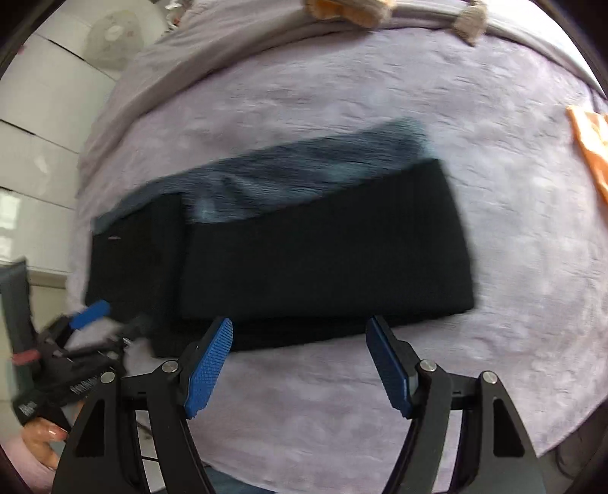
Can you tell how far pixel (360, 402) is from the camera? 161 millimeters
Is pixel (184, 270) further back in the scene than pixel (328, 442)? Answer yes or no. yes
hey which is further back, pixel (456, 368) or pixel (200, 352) pixel (456, 368)
